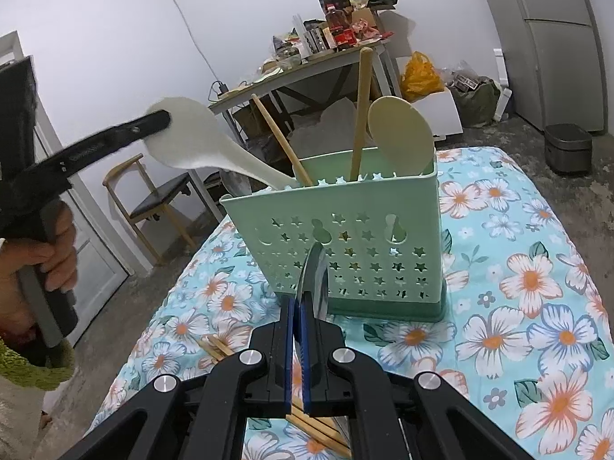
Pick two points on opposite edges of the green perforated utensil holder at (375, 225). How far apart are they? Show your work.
True size ≈ 15.5 cm
Opposite edges: (326, 155), (338, 313)
Size in the image = √((338 − 326)² + (313 − 155)²) = 158 px
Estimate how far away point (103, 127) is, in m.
1.43
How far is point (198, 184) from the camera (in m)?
1.52
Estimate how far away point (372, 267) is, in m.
0.22
